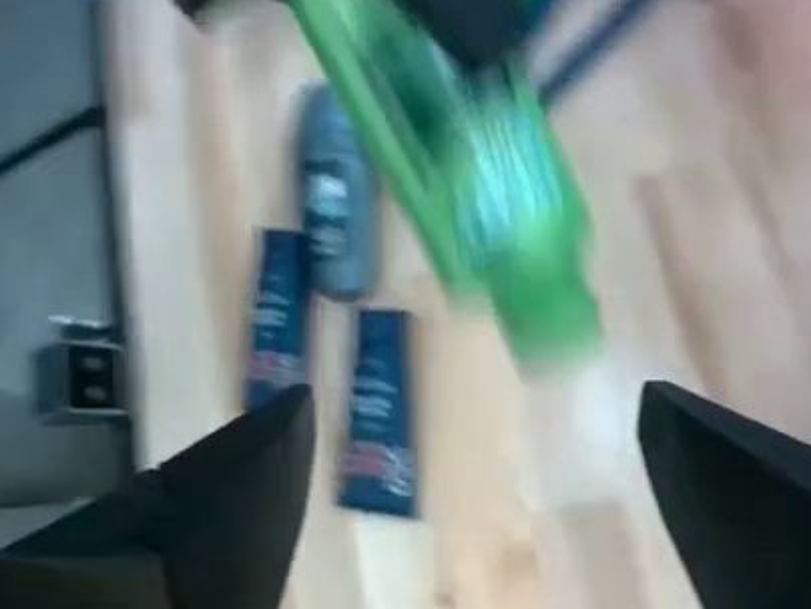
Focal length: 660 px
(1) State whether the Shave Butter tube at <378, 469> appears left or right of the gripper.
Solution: Left
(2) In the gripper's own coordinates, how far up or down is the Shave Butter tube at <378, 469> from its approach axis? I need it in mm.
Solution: Down by 131 millimeters
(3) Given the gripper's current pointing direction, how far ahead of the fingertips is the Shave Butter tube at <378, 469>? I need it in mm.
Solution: 177 millimeters
